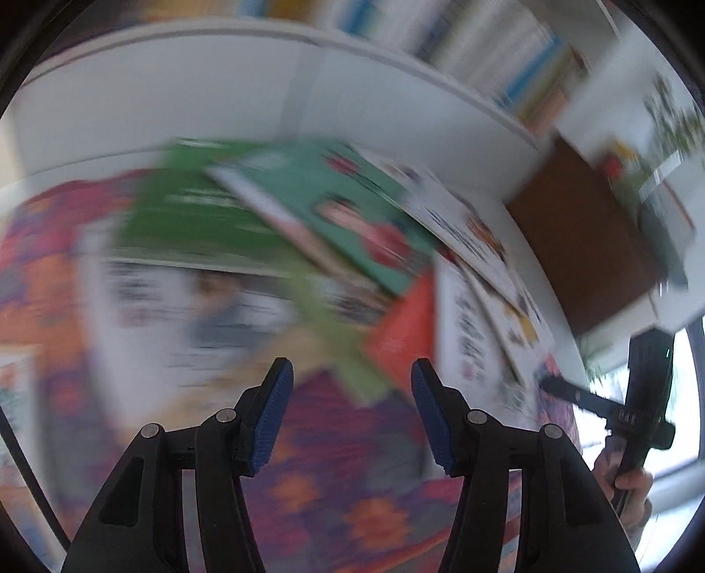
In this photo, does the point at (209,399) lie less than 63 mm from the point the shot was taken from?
no
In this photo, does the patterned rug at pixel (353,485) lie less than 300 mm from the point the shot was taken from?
yes
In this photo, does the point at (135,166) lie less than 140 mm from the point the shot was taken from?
no
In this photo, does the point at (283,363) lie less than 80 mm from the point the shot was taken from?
no
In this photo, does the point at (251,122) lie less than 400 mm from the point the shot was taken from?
yes
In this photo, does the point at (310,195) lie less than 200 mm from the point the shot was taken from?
no
